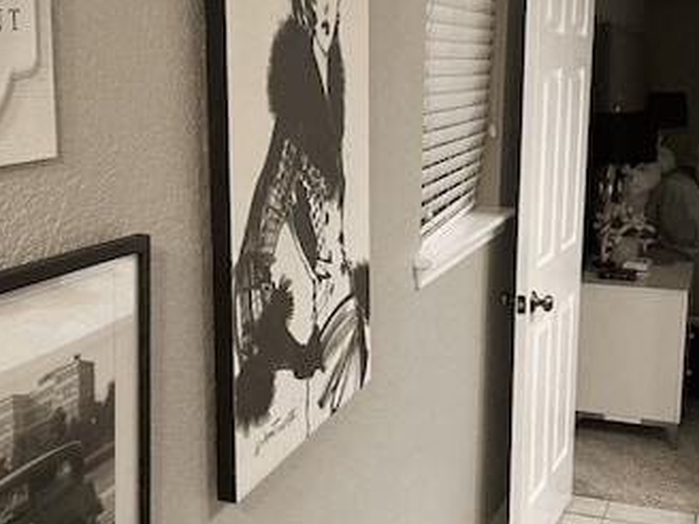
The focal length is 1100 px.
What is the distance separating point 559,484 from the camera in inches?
150

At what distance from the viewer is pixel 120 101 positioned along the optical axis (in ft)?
4.04

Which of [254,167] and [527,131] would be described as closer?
[254,167]

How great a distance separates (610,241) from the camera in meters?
4.80

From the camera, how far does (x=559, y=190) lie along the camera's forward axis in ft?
11.4

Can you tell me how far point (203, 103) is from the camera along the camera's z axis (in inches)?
55.9

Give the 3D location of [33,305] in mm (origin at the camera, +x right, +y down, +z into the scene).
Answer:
(-310, 43, 1054)

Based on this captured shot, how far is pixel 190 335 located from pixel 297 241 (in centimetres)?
31

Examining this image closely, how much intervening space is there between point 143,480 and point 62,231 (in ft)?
1.09

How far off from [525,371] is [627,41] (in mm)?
4222

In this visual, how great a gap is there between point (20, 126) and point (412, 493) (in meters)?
1.76

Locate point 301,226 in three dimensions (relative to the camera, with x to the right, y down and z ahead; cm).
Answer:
(-8, -5, 170)

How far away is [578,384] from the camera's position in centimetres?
464

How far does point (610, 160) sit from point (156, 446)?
142 inches

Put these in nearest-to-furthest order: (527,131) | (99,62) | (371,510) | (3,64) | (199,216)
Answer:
(3,64) < (99,62) < (199,216) < (371,510) < (527,131)

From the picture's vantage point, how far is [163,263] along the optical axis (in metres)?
1.36

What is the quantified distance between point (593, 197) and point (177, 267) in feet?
13.0

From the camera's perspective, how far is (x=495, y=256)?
3.32 metres

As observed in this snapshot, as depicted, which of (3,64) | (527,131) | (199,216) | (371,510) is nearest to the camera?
(3,64)

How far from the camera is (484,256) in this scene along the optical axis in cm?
316

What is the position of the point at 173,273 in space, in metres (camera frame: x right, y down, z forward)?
(-0.22, 0.01, 1.38)

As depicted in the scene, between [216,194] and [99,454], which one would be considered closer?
[99,454]

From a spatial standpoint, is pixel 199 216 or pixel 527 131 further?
pixel 527 131
